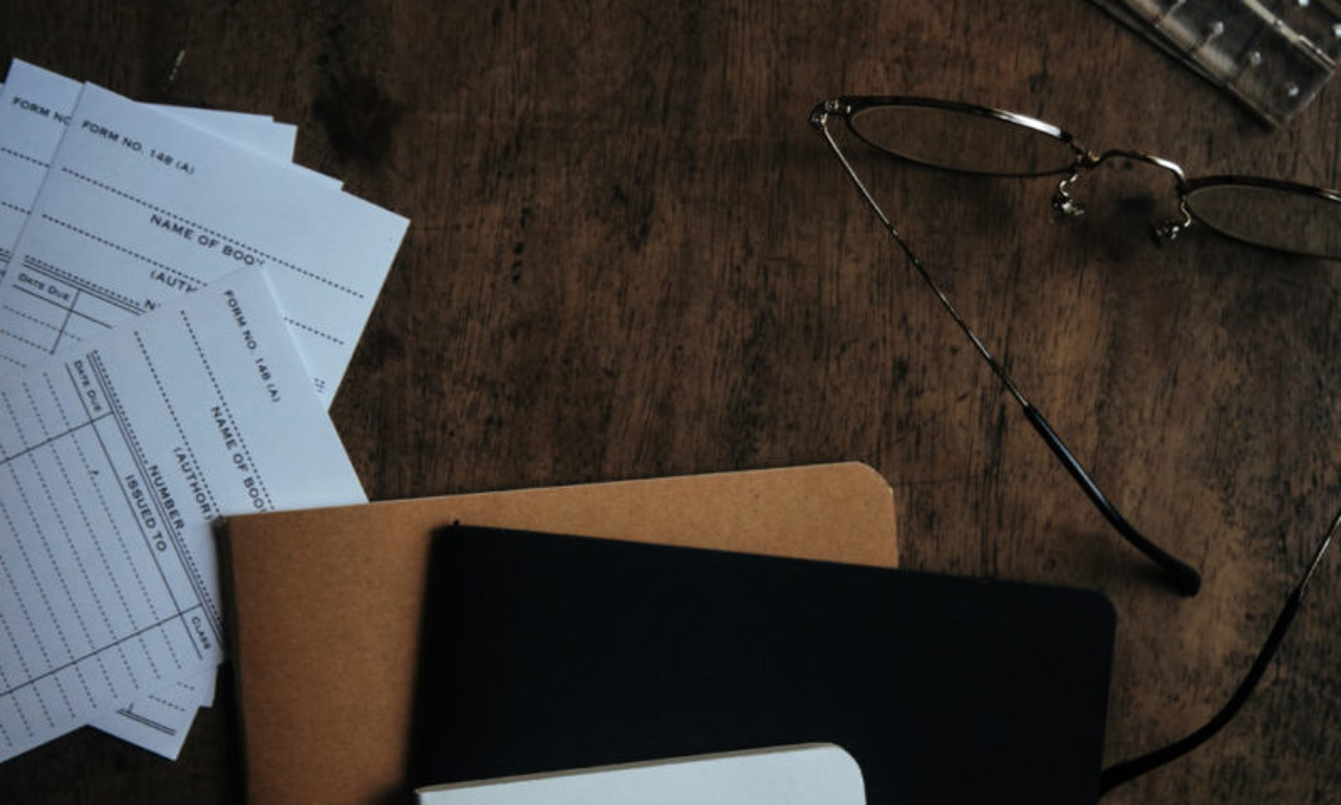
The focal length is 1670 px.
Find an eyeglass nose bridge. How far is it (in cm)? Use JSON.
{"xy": [1139, 156], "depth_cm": 35.5}
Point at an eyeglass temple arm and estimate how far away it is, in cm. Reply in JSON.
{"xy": [1031, 413], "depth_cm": 35.3}
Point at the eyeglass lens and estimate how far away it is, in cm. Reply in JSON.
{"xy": [963, 141], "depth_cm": 35.8}
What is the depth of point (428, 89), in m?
0.354
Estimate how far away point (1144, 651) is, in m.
0.363
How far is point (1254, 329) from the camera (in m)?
0.366
